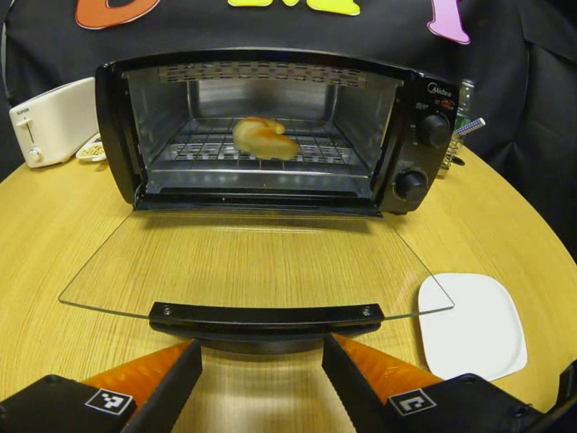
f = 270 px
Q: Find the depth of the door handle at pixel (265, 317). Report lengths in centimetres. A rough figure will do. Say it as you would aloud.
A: Fifteen centimetres
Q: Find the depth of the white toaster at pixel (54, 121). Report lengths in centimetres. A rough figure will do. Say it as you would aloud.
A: Twenty-nine centimetres
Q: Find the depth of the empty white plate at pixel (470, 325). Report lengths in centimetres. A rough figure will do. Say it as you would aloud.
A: Eighteen centimetres
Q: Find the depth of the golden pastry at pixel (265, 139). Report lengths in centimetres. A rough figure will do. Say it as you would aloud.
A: Twenty-six centimetres
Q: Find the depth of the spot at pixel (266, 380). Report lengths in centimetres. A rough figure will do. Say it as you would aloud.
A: Fifteen centimetres
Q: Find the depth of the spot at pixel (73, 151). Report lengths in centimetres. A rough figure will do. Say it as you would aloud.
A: Thirty-five centimetres
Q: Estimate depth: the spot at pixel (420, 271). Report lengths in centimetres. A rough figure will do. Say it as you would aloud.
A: Twenty-four centimetres
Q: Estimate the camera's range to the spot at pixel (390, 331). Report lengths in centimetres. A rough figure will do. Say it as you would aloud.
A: Nineteen centimetres
